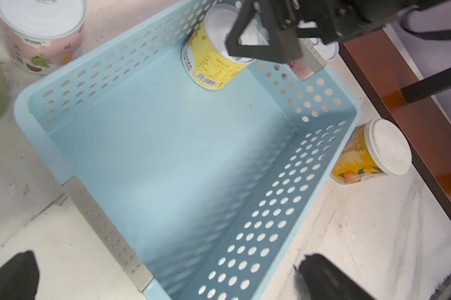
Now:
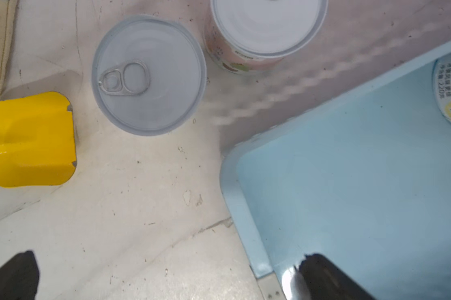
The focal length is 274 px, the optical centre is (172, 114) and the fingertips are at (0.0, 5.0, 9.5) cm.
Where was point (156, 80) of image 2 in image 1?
out of view
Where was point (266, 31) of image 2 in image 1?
[47, 23]
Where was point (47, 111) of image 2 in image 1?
out of view
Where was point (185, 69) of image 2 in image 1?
out of view
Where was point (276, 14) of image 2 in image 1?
[53, 13]
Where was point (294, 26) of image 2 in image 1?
[68, 19]
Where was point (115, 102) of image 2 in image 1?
out of view
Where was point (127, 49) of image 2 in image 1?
out of view
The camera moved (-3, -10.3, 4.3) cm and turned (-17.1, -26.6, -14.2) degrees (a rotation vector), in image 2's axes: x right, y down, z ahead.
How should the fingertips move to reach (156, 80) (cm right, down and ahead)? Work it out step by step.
Match in image 1: out of view, so can't triangulate
Depth ≈ 17.8 cm
Right of the camera = (x - centre x) * depth / focal length = (156 - 172) * 17.8 / 274 = -1.0 cm
Down from the camera = (y - centre y) * depth / focal length = (80 - 114) * 17.8 / 274 = -2.2 cm
Offset = (right, down, depth) - fingertips = (-1.0, -2.2, 17.8) - (0.0, 5.0, 9.5) = (-1.0, -7.2, 8.3) cm
Would closing now pinch that exact spot? no
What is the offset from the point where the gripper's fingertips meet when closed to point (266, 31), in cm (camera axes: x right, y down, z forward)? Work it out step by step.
Match in image 1: (47, 23)
Lens distortion: small
With the camera's turn undone = (47, 23) rotated by (17.1, 26.6, 14.2) degrees = (211, -85)
Disparity in y = -85 - 31 = -116 px
Pixels from centre = -85 - 114 = -199 px
Depth = (focal length * move down - pixels from centre * move ahead) / disparity = (274 * (-10.3) - (-199) * 4.3) / (-116) = (-2822.2 - (-855.7)) / (-116) = -1966.5 / (-116) = 17.0 cm
Right of the camera ≈ 5.8 cm
Down from the camera ≈ -4.8 cm
Offset = (right, down, depth) - fingertips = (5.8, -4.8, 17.0) - (0.0, 5.0, 9.5) = (5.8, -9.8, 7.5) cm
Would closing now pinch that exact spot? no
